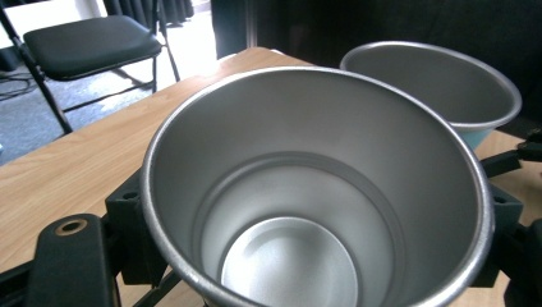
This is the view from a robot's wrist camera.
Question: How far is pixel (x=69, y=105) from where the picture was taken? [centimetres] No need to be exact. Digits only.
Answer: 138

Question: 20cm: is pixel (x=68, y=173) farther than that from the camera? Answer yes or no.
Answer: Yes

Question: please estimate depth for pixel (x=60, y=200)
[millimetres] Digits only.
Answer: 265

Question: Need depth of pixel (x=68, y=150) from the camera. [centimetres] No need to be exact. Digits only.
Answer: 31

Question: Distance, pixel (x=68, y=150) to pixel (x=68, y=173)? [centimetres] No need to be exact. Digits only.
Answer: 4

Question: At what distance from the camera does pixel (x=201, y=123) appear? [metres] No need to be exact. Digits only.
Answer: 0.08

